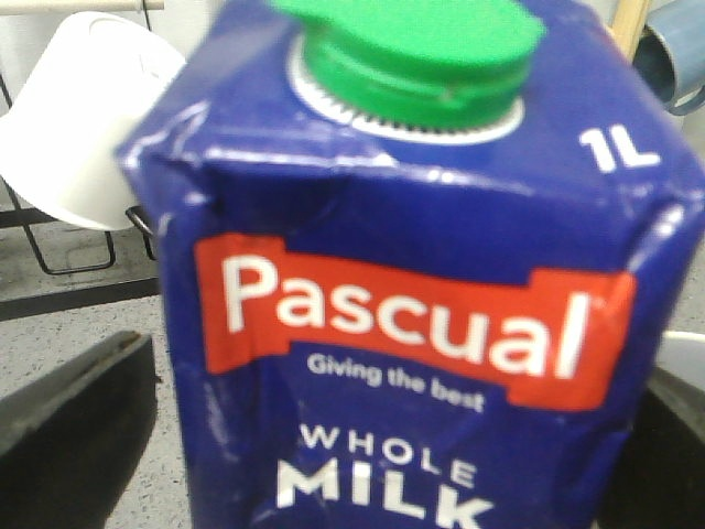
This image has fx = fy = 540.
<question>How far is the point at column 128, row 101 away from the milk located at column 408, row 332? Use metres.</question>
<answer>Approximately 0.246 m</answer>
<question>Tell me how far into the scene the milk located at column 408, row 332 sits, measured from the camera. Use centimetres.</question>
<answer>Approximately 6.4 cm</answer>
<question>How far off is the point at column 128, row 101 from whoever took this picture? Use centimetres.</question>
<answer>Approximately 26.6 cm</answer>
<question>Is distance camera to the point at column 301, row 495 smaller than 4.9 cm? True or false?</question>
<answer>False</answer>
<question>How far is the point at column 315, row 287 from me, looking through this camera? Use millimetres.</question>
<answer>Approximately 64 mm</answer>
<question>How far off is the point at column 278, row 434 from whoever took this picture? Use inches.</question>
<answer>Approximately 2.9 in</answer>
